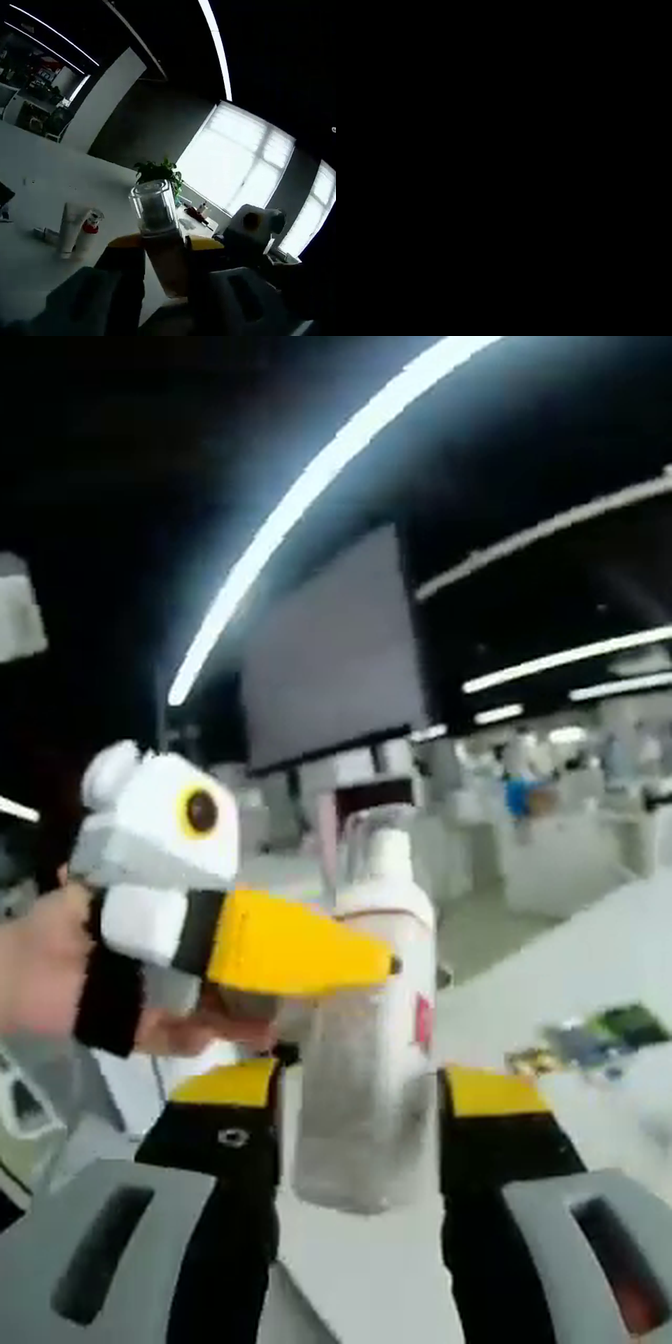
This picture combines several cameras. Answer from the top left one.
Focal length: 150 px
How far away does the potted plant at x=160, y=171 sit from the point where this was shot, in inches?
43.4 inches
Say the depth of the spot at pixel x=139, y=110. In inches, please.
133.9 inches
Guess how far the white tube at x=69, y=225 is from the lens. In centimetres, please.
24.1 centimetres
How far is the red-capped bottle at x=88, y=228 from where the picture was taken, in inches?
11.1 inches
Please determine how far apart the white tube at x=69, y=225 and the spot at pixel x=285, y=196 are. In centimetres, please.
266.4 centimetres
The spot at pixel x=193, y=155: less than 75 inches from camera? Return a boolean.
false
